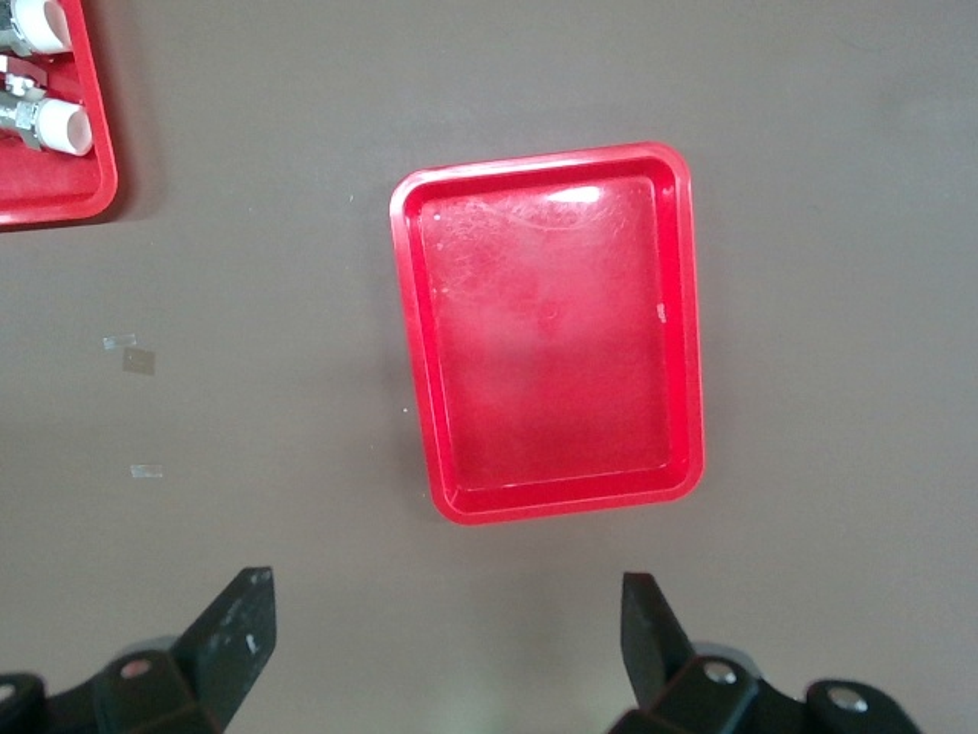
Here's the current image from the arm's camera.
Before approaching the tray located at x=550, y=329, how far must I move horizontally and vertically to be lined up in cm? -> 7.0cm to the right, 5.1cm up
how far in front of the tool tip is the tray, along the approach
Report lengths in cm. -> 40.7cm
